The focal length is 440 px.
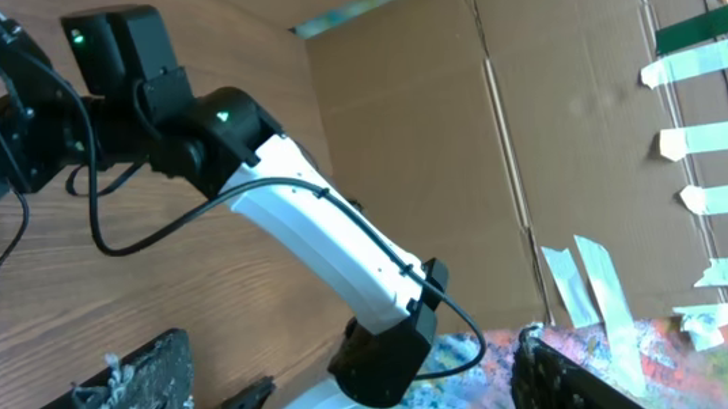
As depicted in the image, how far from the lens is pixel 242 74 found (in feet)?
3.02

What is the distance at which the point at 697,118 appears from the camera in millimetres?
825

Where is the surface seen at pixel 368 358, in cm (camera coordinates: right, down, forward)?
(0.4, 13.3, 38.4)

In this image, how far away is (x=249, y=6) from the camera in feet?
3.16

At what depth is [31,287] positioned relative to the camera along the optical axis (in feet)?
1.63

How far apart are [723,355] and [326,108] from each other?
1008 mm

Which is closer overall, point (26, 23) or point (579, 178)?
point (26, 23)

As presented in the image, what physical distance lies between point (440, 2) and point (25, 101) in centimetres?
89.9

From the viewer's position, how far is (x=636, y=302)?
89.5 cm

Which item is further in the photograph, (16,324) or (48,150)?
(16,324)

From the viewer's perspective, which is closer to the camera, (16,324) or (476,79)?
(16,324)

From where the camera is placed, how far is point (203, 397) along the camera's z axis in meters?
0.67

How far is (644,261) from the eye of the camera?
88.2cm

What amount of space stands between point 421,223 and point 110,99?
0.82 metres

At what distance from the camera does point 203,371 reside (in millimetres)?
678

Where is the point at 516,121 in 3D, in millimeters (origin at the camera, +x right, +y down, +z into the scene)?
(333, -181, 964)

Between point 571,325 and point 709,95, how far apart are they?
518mm

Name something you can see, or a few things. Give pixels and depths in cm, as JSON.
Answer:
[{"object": "cardboard wall", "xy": [493, 156], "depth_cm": 99.0}]
